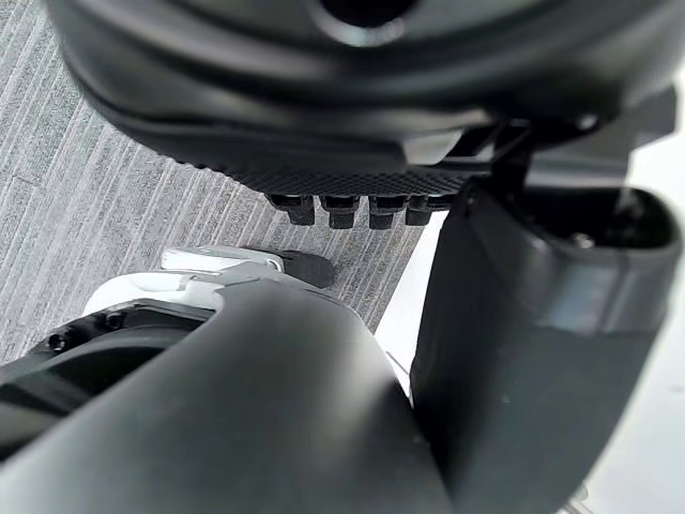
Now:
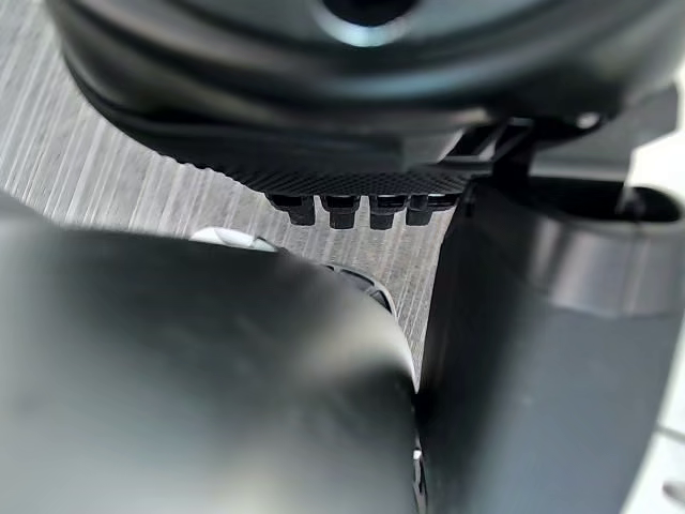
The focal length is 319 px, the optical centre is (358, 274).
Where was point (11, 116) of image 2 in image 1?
out of view
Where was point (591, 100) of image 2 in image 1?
on the gripper
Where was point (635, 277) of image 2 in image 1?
moved
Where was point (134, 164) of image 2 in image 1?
[58, 96]
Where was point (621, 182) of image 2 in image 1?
on the gripper
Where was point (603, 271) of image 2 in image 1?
moved
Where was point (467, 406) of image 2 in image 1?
on the gripper
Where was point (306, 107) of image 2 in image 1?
on the gripper
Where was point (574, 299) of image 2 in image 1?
moved
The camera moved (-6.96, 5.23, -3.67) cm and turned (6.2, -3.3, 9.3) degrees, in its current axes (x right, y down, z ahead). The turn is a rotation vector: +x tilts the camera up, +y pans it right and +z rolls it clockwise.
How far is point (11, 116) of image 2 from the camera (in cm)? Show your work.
Same point in image 1: out of view, so can't triangulate
Depth by eye ≈ 55.7 cm
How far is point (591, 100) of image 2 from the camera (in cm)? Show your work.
Same point in image 1: it moves with the camera, so can't triangulate
Depth by eye ≈ 4.4 cm
